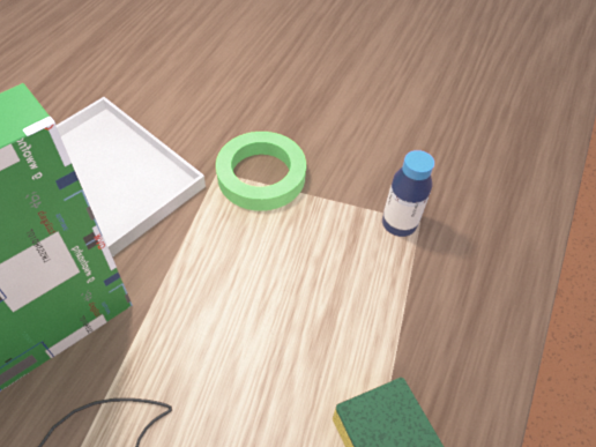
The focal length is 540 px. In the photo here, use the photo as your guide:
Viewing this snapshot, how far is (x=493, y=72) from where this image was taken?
0.840 meters

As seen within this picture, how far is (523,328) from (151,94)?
1.888 ft

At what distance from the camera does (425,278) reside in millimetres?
626

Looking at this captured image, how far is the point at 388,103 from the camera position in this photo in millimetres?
792

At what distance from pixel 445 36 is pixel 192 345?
640mm

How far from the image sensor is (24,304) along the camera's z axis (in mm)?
463

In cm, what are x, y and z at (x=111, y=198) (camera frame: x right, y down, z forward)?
(-23.7, -3.2, 66.7)

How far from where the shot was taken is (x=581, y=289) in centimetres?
151.7

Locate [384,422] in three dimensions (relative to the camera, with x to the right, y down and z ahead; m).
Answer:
(0.074, 0.174, 0.493)

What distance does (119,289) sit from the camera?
0.548m

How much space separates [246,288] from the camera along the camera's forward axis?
0.606 metres

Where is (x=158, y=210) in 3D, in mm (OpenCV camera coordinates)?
(-168, -15, 639)

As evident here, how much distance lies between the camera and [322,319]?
0.589 meters

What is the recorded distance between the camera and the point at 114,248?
24.23 inches
